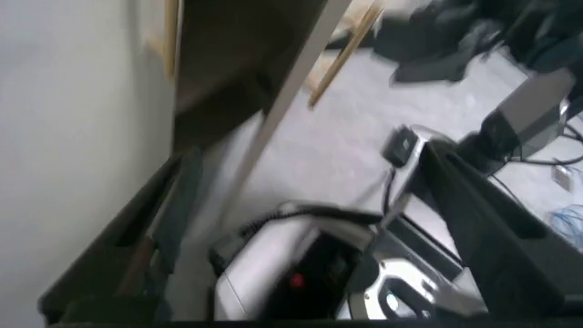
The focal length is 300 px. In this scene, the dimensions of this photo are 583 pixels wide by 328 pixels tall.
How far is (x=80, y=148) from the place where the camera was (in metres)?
0.321

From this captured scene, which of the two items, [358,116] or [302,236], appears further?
[358,116]

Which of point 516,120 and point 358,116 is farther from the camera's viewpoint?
point 358,116

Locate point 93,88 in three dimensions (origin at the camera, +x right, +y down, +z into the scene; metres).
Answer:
(-0.182, -0.072, 0.272)

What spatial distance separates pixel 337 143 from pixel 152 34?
0.864 metres

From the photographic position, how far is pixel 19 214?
1.056 ft

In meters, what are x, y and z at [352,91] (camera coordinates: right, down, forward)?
(0.254, -0.313, 1.230)

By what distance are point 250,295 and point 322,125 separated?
71.2 cm

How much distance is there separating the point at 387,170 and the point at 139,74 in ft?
3.260

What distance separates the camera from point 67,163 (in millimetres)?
324

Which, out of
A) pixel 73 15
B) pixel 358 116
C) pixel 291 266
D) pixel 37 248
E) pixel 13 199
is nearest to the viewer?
pixel 73 15

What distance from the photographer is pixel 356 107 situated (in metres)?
1.206

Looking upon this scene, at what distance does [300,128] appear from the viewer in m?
1.052

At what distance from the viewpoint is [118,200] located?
0.511 metres

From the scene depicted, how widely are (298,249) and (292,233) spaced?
1.29 inches

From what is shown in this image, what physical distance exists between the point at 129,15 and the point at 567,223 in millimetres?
1856

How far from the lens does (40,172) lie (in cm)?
29.8

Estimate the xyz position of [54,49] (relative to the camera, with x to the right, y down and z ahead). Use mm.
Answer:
(-171, -85, 213)

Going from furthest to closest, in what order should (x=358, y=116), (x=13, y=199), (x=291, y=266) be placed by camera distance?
(x=358, y=116)
(x=291, y=266)
(x=13, y=199)

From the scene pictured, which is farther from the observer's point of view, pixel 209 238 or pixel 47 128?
pixel 209 238

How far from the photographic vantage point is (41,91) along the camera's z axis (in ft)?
0.754

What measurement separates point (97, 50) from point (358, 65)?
1.220 m

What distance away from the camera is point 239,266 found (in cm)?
54.6
